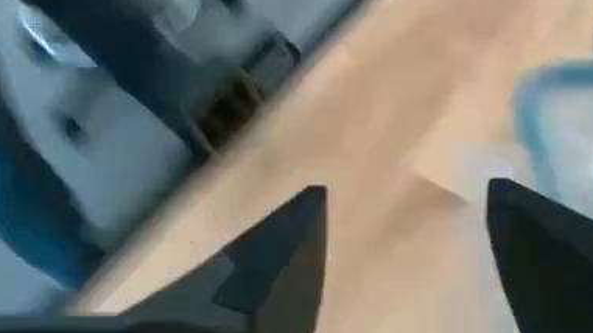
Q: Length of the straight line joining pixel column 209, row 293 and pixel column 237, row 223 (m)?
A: 0.220 metres
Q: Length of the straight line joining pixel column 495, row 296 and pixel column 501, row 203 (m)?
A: 0.169 metres
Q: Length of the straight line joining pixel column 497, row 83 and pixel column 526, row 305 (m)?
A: 0.254 metres
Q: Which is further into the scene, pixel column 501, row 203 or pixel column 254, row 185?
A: Pixel column 254, row 185
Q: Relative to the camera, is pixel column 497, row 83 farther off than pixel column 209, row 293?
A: Yep
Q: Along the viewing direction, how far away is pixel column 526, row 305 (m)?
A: 0.084 metres
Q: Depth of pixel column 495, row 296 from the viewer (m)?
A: 0.241 metres
